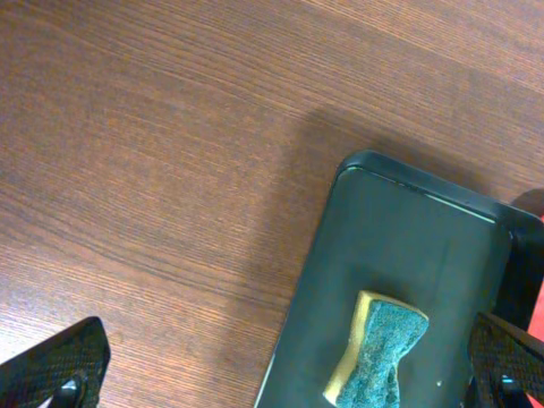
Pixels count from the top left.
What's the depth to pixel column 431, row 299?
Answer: 31.4 centimetres
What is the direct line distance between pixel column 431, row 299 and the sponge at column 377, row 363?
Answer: 7.6 centimetres
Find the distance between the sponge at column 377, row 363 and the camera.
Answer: 28.4 centimetres
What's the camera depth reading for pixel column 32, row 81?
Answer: 31.0 centimetres
